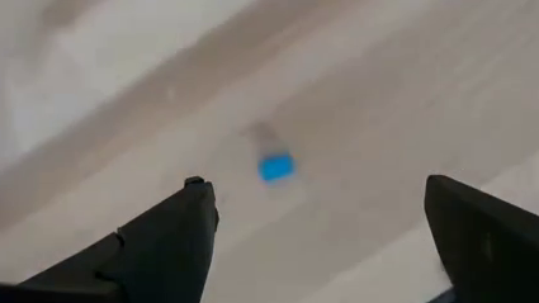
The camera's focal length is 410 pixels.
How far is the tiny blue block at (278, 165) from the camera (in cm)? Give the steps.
Physical size: about 1.8 cm
Edges: (258, 171), (293, 162)
Size in the image = sqrt((293 - 258)^2 + (171 - 162)^2) = 36 px
Depth = focal length * physical size / size in the image = 410 * 1.8 / 36 = 20.5 cm
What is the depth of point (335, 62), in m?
0.198
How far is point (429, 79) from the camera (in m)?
0.205
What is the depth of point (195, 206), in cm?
8.7
